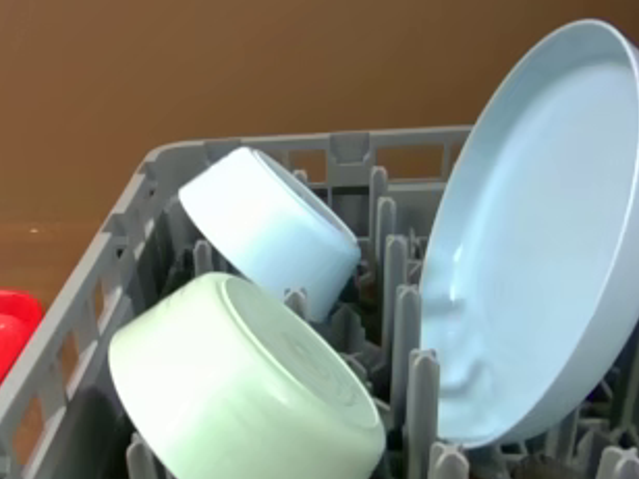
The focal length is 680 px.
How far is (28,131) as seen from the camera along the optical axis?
1.940 feet

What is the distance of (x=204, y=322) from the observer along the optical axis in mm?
243

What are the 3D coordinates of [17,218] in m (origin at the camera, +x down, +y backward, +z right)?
(-0.021, -0.631, -0.300)

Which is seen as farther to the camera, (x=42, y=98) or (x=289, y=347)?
(x=42, y=98)

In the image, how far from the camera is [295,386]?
231mm

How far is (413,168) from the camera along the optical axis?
527mm

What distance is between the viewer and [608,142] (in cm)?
29.9

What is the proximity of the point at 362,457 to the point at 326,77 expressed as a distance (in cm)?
39.5

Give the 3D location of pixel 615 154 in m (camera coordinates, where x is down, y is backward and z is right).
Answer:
(-0.034, -0.292, 0.114)

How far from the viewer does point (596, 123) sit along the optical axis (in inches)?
12.36

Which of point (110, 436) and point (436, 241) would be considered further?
point (436, 241)

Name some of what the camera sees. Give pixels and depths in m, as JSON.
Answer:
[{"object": "plate", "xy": [561, 222], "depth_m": 0.328}]

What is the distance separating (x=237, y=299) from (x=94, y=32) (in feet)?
1.282

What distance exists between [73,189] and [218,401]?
1.494 feet

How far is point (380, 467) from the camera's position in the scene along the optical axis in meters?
0.329

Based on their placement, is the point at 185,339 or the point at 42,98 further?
the point at 42,98

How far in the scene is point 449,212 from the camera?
0.411 meters

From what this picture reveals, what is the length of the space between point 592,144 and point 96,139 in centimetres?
43.0
